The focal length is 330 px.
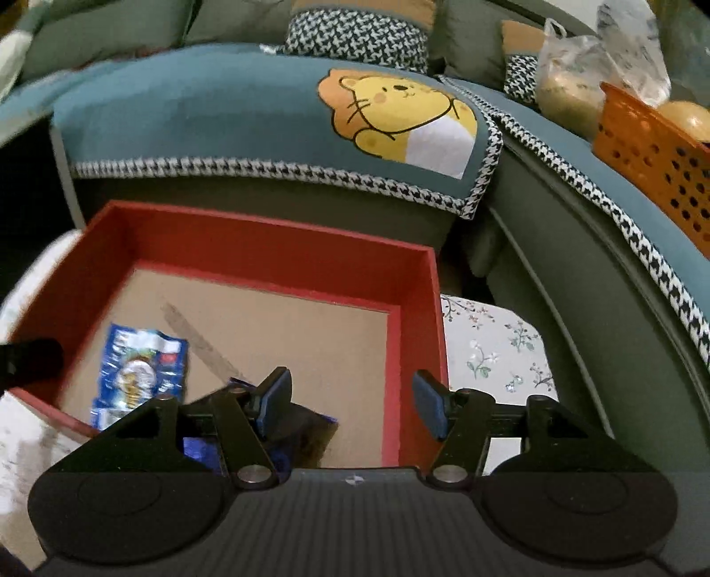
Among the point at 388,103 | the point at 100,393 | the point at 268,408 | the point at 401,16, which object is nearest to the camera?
the point at 268,408

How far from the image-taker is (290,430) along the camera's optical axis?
15.8cm

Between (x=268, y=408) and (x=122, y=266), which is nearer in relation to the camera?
(x=268, y=408)

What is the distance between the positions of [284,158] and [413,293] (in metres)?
0.28

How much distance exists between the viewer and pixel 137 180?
0.40m

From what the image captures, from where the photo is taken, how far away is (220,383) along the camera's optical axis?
0.21m

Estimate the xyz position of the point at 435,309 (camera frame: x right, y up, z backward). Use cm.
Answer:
(5.0, -0.6, -20.2)

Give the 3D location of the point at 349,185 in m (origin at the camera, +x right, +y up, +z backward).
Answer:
(-0.006, 0.160, -0.447)

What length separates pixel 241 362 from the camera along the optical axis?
229 millimetres

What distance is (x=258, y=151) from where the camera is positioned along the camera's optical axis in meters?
0.40

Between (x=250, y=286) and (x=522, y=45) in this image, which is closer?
(x=250, y=286)

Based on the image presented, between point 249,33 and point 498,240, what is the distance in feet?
2.76

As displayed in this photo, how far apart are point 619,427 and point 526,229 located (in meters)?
0.28

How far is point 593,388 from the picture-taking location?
0.27 m

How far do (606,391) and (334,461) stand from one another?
272mm

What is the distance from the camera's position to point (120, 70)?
0.41 meters

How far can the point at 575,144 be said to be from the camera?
1.263 feet

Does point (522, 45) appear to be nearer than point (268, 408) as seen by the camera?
No

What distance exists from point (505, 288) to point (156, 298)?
0.49m

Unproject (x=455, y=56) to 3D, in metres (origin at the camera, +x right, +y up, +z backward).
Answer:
(0.280, 0.668, -0.700)

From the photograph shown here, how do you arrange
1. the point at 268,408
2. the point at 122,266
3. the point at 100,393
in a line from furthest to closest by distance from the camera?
the point at 122,266, the point at 100,393, the point at 268,408

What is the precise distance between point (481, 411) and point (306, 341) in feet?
0.60

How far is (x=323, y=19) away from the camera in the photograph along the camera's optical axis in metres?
0.55
